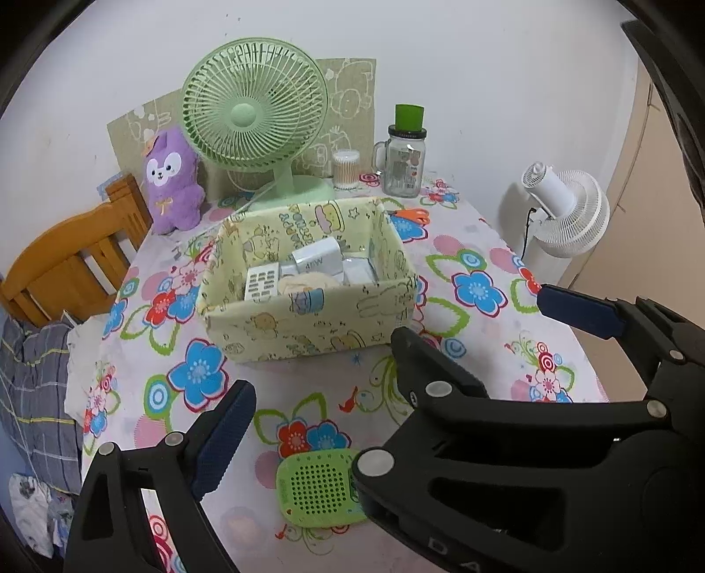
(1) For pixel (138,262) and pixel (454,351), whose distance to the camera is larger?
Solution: Pixel (138,262).
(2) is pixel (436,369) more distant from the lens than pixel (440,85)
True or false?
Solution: False.
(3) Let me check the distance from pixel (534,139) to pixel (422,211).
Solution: 541mm.
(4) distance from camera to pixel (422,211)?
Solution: 471mm.
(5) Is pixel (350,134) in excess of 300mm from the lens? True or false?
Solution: True.
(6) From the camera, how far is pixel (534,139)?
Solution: 567mm.
